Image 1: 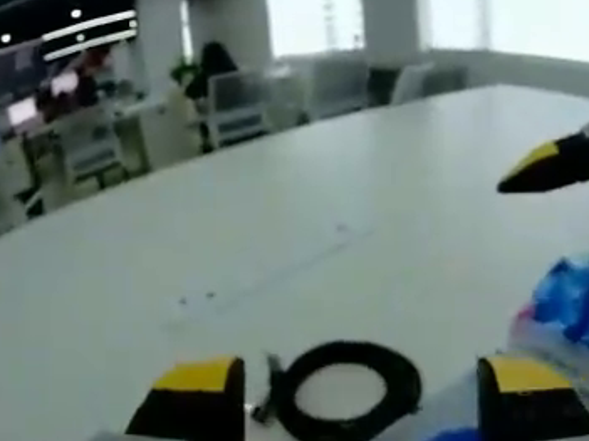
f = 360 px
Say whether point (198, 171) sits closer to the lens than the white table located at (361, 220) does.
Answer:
No
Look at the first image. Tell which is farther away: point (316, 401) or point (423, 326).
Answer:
Point (423, 326), I'd say.
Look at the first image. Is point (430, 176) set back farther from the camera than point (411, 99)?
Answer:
No
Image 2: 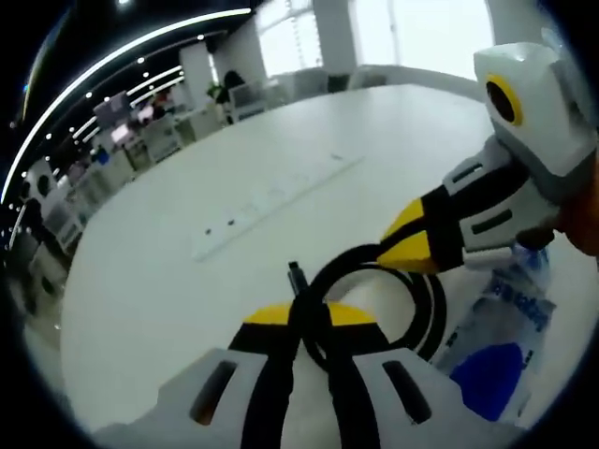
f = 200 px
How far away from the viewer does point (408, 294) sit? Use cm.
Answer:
That's 14.0cm.
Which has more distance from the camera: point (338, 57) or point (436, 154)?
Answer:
I think point (338, 57).
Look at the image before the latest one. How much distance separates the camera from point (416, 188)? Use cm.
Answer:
The depth is 56.3cm.
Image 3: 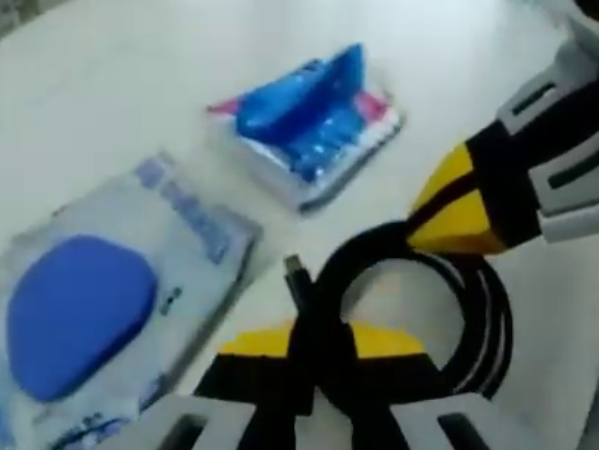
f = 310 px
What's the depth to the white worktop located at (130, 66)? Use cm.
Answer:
27.7cm or so.
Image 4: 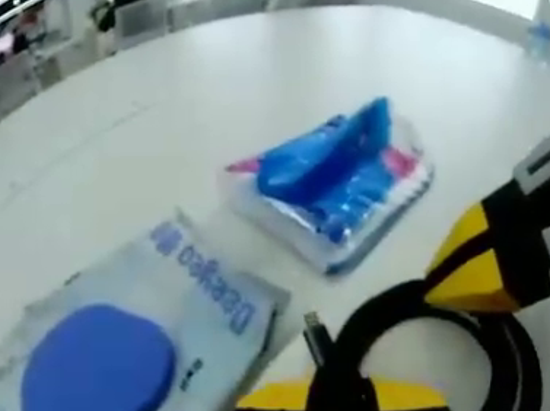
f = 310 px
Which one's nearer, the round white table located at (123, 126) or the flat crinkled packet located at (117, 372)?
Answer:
The flat crinkled packet is nearer.
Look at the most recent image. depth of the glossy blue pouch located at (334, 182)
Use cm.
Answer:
Roughly 19.9cm.
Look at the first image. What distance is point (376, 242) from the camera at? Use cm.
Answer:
Somewhere near 44.2cm.
